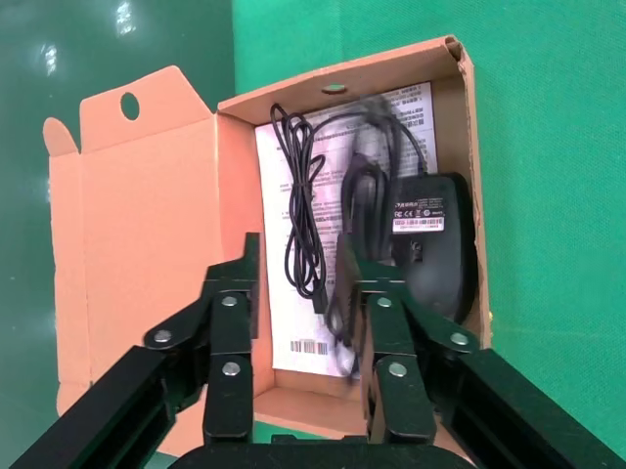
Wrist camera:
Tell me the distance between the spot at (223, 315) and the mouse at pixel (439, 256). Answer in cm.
Roughly 16.7 centimetres.
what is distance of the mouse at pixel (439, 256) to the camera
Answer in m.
Roughly 0.250 metres.
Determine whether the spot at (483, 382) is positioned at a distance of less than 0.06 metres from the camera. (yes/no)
No.
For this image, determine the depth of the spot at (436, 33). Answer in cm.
Roughly 27.3 centimetres.
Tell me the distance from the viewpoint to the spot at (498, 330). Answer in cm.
Roughly 26.8 centimetres.
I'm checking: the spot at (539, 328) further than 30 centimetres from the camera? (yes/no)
No.
